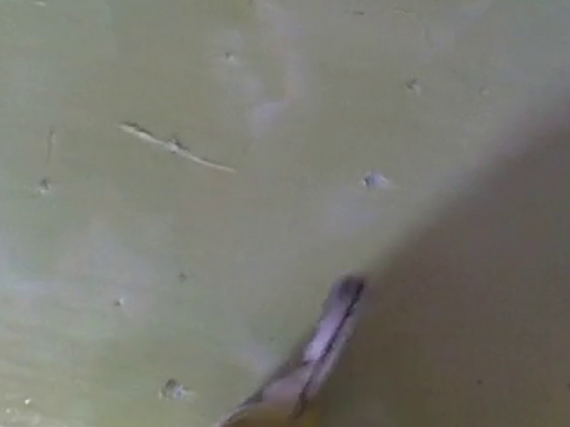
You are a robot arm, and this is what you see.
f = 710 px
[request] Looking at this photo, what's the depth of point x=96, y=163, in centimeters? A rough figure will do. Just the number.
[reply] 10
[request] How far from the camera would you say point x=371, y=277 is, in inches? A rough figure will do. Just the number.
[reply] 4
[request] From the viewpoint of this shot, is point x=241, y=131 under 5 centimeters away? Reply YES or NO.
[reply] NO
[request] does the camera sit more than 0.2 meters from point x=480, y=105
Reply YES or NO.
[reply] NO
